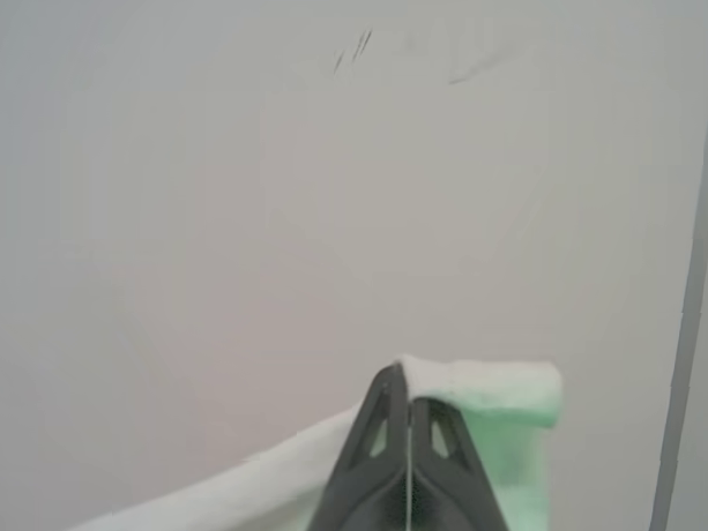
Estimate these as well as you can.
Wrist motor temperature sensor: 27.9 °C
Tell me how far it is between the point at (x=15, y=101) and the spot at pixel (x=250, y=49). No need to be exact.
7 inches
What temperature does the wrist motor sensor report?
The wrist motor sensor reports a temperature of 27.9 °C.
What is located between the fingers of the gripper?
A piece of white and pale green fabric is between the fingers of the gripper.
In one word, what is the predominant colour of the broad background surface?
Grey
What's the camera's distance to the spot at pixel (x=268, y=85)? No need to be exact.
16 inches
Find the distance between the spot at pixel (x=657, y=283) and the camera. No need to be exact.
17 inches
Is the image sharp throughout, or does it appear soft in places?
The image appears somewhat soft and blurred in places.
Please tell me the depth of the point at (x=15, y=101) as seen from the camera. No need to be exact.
17 inches
